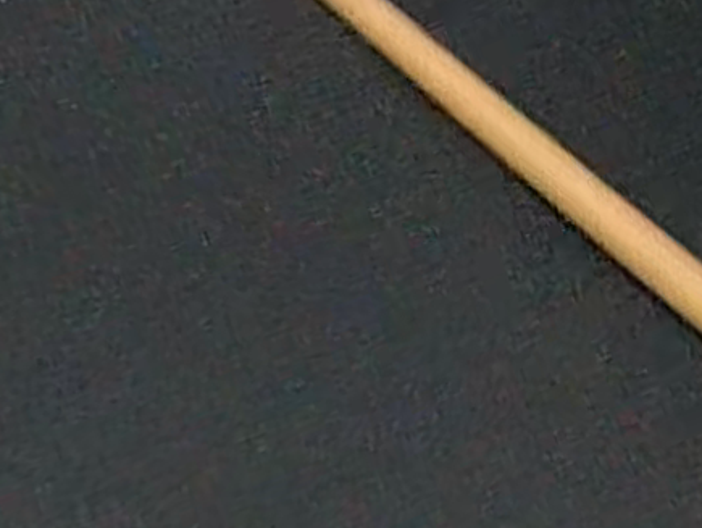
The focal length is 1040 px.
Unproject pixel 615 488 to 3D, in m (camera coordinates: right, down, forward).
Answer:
(0.166, 0.140, 0.641)

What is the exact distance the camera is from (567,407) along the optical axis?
0.677 metres

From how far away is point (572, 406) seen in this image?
2.214ft

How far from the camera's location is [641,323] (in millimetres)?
668

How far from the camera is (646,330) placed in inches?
26.17

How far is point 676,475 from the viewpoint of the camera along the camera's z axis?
0.626m

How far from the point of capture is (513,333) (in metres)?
0.711

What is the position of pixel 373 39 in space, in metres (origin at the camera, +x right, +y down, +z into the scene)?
(0.019, -0.170, 0.788)

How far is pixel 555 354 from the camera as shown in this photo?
2.276 feet

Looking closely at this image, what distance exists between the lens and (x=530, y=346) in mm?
706

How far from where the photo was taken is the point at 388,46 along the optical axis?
0.776 metres
